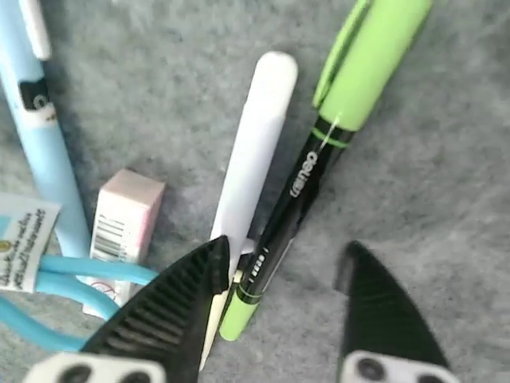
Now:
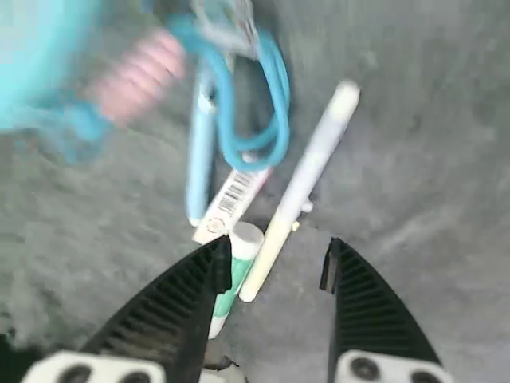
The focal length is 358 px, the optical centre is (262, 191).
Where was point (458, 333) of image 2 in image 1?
out of view
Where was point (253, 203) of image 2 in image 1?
[154, 249]
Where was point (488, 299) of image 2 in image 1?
out of view
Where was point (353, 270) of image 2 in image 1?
on the gripper
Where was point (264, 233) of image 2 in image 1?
hidden
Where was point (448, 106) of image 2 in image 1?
[435, 60]
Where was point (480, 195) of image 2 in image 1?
out of view
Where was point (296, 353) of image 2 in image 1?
out of view
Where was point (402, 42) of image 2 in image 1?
out of view
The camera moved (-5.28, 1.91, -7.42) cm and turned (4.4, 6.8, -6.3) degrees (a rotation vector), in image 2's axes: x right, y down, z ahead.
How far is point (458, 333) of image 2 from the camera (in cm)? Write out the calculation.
In image 1: out of view, so can't triangulate
Estimated depth ≈ 23.5 cm
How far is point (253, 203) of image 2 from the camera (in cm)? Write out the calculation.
In image 1: (154, 249)
Lens distortion: small
With the camera's turn undone = (154, 249) rotated by (-4.4, -6.8, 6.3) degrees = (96, 265)
Disparity in x = 96 − 253 = -157 px
Pixels from centre = 96 − 262 = -166 px
Depth = (focal length × move right − pixels from centre × move ahead) ÷ disparity = (358 × (-5.28) − (-166) × (-7.42)) ÷ (-157) = (-1890.24 − 1231.72) ÷ (-157) = -3121.96 ÷ (-157) = 19.9 cm
